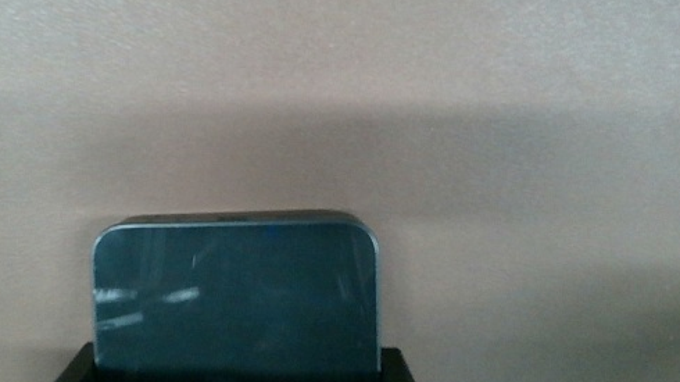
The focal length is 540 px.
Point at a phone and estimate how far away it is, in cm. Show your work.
Position in the image: (238, 349)
Edges: (98, 363), (379, 355)
Size in pixels = √((379 − 98)² + (363 − 355)²) = 281 px
Physical size ≈ 7.4 cm
Distance = focal length × physical size / size in pixels = 540 × 7.4 / 281 = 14.2 cm
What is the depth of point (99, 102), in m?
0.143
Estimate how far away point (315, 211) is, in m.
0.149
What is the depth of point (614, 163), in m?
0.155
